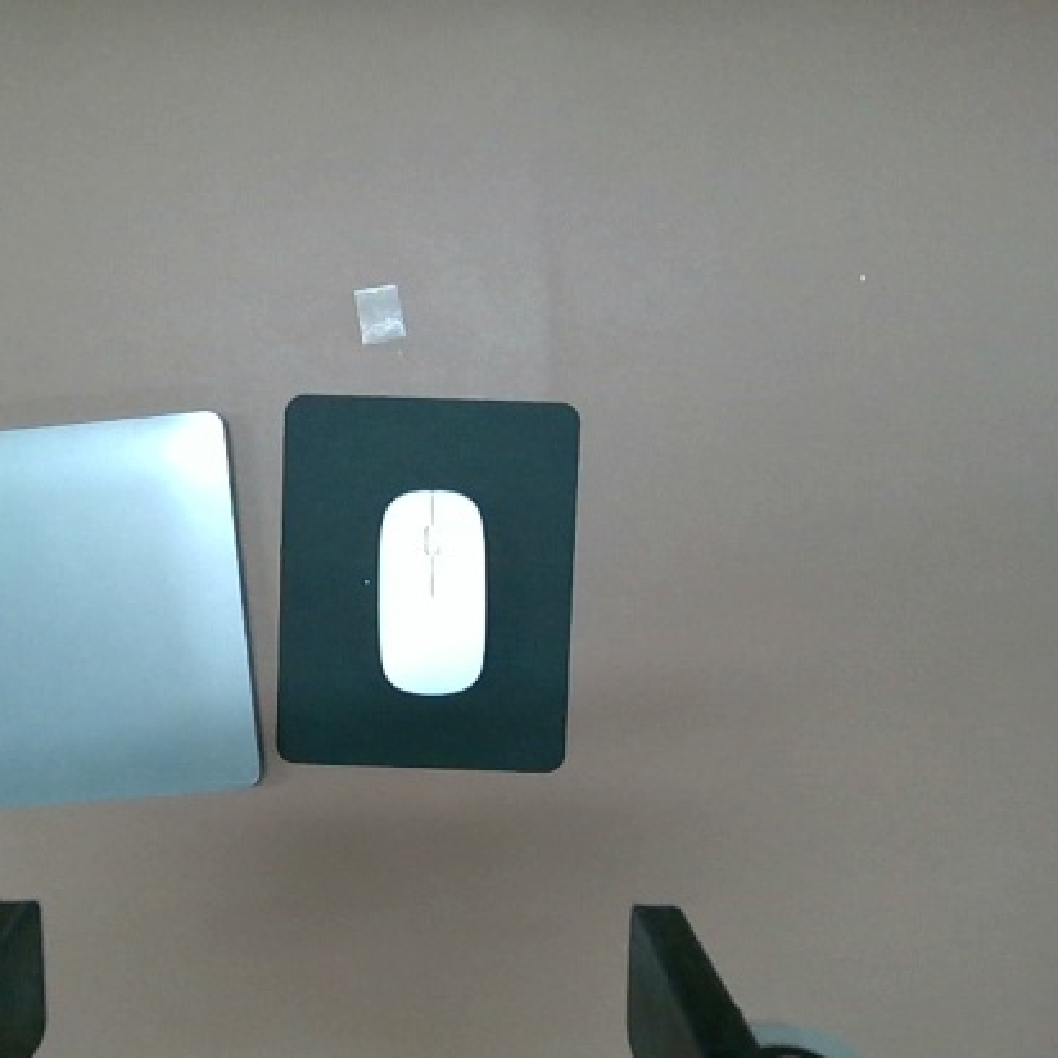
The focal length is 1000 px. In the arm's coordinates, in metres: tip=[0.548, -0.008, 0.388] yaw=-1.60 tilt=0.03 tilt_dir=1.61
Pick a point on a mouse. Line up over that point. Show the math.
Mouse: at (430, 566)
Going straight down, the gripper lands at: (407, 600)
Gap right in the image ≈ 0.013 m
Gap up in the image ≈ 0.018 m
Image right, in the arm's axes = (cos(yaw), sin(yaw)) = (cos(-1.60), sin(-1.60)) = (-0.029, -1.000)
Image up, in the arm's axes = (-sin(yaw), cos(yaw)) = (1.000, -0.029)
Move = gap right × image right + gap up × image up = 0.013 × (-0.029, -1.000) + 0.018 × (1.000, -0.029) = (0.018, -0.014) m
Target = tip + move = (0.548, -0.008) + (0.018, -0.014) = (0.566, -0.022) m
Length of the move = √(0.018² + (-0.014)²) = 0.023 m
Lined up to begin with (within 0.02 m)? 0.023 ≥ 0.02, so no
